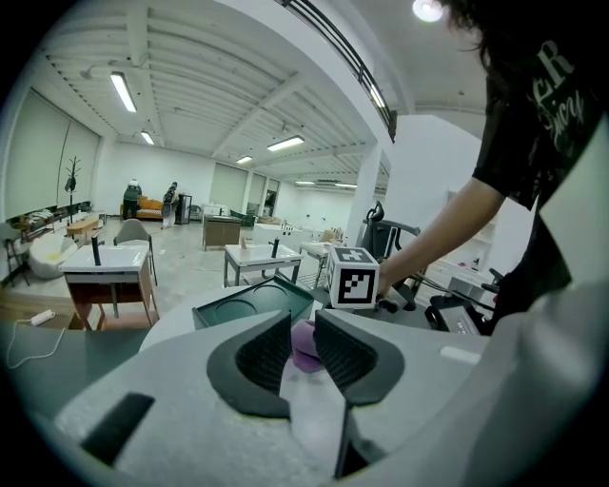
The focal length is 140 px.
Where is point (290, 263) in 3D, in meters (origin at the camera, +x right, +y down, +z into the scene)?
(-0.150, 0.243, 1.440)

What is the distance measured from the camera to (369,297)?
187mm

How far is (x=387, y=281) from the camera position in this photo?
0.738 ft

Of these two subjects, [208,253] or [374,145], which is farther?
[208,253]

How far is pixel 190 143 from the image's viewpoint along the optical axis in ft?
10.800

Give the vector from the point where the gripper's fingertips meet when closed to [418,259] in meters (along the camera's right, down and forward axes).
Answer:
(0.182, -0.021, 0.095)

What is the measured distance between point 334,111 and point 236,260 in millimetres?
2542

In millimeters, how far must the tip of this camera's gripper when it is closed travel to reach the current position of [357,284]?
100

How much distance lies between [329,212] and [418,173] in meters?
3.231

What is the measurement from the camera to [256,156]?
435.9cm

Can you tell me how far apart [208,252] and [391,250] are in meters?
3.266

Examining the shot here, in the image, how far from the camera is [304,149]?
136.87 inches

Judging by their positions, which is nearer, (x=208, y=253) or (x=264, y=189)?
(x=208, y=253)

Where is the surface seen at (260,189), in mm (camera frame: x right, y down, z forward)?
(-1585, -1771, 4760)

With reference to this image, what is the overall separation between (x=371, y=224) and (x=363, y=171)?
1433 mm

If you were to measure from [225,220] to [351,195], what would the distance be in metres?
4.255

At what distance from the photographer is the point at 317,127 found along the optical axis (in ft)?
7.776

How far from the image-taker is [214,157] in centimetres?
422.1

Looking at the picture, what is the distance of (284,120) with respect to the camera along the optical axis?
2.214 m

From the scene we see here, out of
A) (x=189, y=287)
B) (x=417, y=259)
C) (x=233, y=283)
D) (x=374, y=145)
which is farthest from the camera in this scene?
(x=374, y=145)

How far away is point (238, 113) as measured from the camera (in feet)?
6.897

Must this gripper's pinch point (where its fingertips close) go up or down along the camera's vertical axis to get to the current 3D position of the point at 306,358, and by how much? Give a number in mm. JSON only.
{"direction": "down", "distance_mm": 160}

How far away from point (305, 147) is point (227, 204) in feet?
11.061

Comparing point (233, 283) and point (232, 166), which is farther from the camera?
point (232, 166)

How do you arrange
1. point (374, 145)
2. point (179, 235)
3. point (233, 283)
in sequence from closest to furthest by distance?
point (233, 283), point (374, 145), point (179, 235)

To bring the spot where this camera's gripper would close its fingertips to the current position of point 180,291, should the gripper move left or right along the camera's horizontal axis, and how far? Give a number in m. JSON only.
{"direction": "left", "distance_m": 1.591}

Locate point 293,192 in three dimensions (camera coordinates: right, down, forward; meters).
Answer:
(-0.422, -1.684, 4.920)
